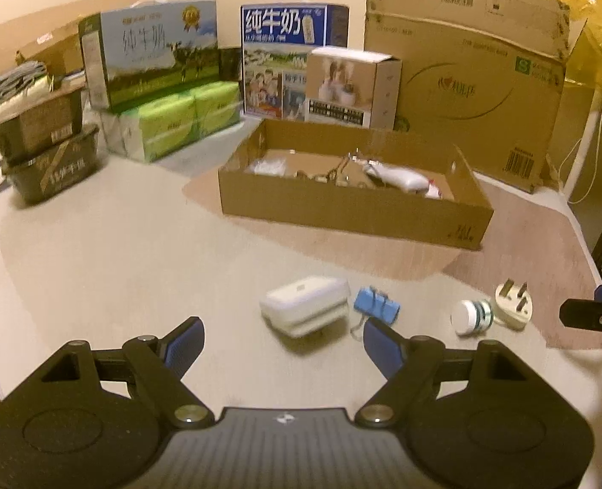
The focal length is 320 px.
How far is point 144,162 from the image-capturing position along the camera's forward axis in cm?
51.6

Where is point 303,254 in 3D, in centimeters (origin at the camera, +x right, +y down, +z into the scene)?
(0.3, 1.1, 35.3)

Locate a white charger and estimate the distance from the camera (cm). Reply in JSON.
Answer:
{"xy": [304, 305], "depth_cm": 23.1}

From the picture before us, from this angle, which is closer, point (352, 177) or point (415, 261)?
point (415, 261)

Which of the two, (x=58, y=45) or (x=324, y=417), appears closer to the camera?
(x=324, y=417)

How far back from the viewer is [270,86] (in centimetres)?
65.3

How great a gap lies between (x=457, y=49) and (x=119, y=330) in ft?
2.172

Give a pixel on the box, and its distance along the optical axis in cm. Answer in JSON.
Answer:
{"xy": [352, 209], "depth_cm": 36.3}

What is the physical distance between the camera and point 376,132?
506 millimetres

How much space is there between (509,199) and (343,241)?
36.3cm

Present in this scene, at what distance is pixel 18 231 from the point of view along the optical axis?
0.356m

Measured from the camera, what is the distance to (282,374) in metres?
0.241

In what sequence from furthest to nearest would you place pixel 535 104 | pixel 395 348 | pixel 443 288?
pixel 535 104 → pixel 443 288 → pixel 395 348

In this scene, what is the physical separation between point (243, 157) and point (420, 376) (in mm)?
413

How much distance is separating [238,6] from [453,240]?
1.483m

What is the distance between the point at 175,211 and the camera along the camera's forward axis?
406 millimetres

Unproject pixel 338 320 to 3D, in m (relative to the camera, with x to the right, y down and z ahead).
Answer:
(0.035, 0.070, 0.287)

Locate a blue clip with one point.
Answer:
(376,308)

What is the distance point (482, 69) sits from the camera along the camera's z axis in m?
0.443

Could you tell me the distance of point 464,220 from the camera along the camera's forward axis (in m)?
0.347
